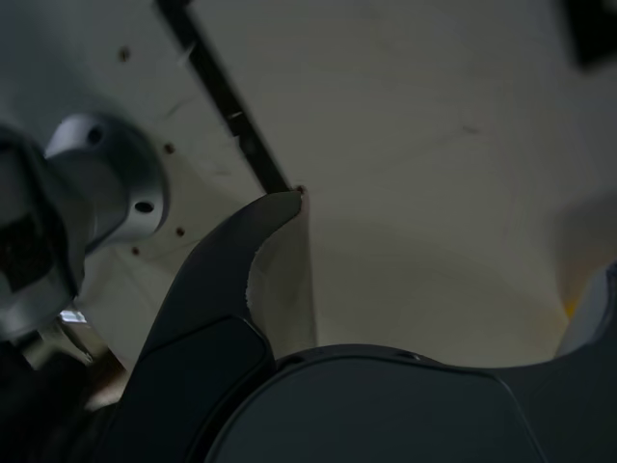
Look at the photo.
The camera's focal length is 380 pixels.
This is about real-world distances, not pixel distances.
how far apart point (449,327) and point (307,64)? 20.5 cm
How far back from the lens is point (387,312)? 28.4 cm
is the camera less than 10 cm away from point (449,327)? no
